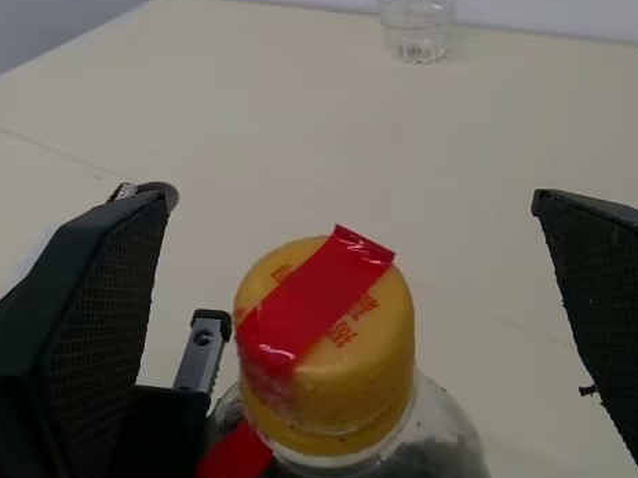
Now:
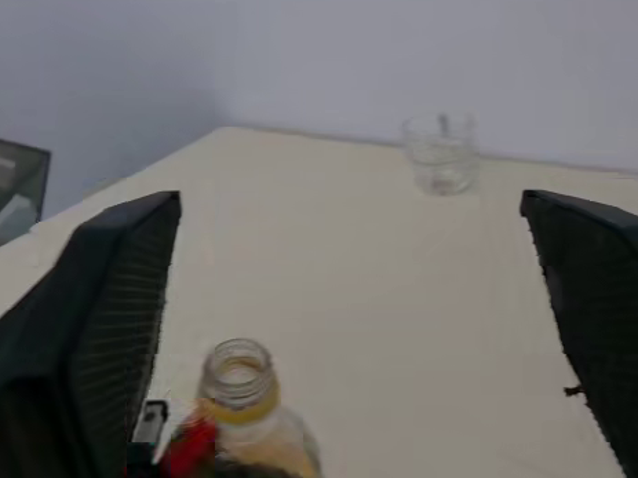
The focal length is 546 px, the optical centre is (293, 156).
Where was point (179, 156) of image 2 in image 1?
[115, 25]
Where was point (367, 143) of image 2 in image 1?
[329, 11]
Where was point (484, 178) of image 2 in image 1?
[460, 46]
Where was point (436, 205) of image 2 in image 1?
[410, 74]
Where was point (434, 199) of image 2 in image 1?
[408, 67]
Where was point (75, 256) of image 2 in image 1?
on the gripper
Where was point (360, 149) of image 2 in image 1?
[322, 17]
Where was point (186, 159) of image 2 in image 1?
[123, 28]
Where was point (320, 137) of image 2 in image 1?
[275, 5]
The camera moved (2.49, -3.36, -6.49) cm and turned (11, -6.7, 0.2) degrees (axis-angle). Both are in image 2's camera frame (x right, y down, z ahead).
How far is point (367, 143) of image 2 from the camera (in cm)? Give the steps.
Match in image 1: (329, 11)
Lens distortion: small
With the camera's turn undone = (329, 11) rotated by (-11, 6.7, -0.2) degrees = (392, 118)
Shift in x = 392 − 367 = 25 px
Pixels from centre = 392 − 293 = 99 px
Depth = (focal length × move right − pixels from centre × move ahead) ÷ shift = (546 × 2.49 − 99 × (-6.49)) ÷ 25 = (1359.54 − (-642.51)) ÷ 25 = 2002.05 ÷ 25 = 80.1 cm
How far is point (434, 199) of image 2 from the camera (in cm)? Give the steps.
Match in image 1: (408, 67)
Lens distortion: small
With the camera's turn undone = (408, 67) rotated by (-11, 6.7, -0.2) degrees = (475, 171)
Shift in x = 475 − 434 = 41 px
Pixels from centre = 475 − 293 = 182 px
Depth = (focal length × move right − pixels from centre × move ahead) ÷ shift = (546 × 2.49 − 182 × (-6.49)) ÷ 41 = (1359.54 − (-1181.18)) ÷ 41 = 2540.72 ÷ 41 = 62.0 cm
